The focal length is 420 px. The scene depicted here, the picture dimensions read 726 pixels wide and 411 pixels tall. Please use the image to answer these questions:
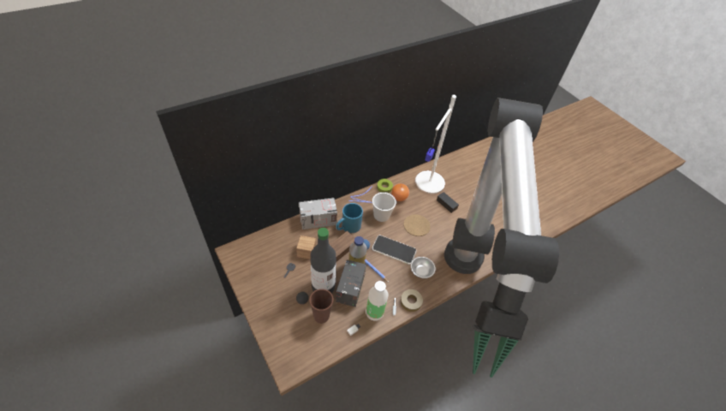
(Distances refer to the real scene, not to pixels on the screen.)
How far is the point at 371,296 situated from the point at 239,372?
1.183 m

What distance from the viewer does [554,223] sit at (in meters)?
1.615

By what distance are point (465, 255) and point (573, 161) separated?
0.818 m

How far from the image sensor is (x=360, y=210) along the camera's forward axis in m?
1.497

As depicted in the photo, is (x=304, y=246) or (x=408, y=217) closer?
(x=304, y=246)

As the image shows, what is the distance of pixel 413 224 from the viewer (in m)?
1.560

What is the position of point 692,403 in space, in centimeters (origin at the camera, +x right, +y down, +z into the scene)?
(165.6, 99.7, 211.4)

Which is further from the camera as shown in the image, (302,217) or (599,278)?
(599,278)

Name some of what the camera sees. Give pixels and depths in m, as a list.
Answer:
- bottle (358,250): 1.328 m
- cup (321,302): 1.293 m

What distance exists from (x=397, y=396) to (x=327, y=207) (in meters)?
1.109

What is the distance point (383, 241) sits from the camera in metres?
1.498

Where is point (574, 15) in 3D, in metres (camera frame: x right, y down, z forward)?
(0.988, -0.885, 1.960)

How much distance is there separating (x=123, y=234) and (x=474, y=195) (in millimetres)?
2172

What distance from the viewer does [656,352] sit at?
2275mm

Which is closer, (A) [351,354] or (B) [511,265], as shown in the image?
(B) [511,265]

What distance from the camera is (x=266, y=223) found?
1818 mm

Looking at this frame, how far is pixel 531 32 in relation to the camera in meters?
1.869

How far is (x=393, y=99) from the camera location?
169.6 cm
